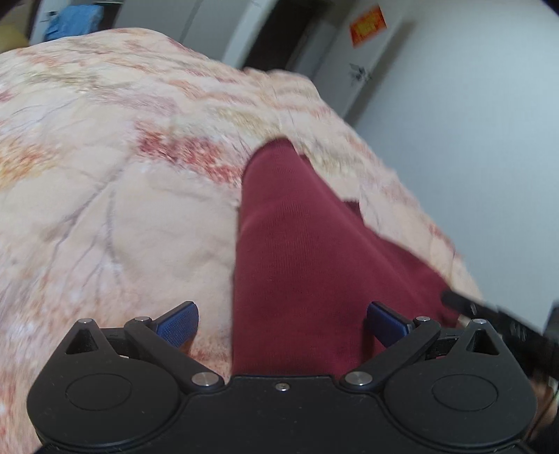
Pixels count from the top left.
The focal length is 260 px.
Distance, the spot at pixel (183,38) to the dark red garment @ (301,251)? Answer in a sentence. The distance from the spot at pixel (183,38) to the dark red garment @ (301,251) is 2861 millimeters.
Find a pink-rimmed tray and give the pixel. I can't tell, because I don't see any pink-rimmed tray.
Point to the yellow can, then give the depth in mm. There isn't a yellow can in this view.
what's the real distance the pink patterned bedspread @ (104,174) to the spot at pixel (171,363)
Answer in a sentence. The segment joining the pink patterned bedspread @ (104,174) and the spot at pixel (171,363) has a length of 235 millimeters.
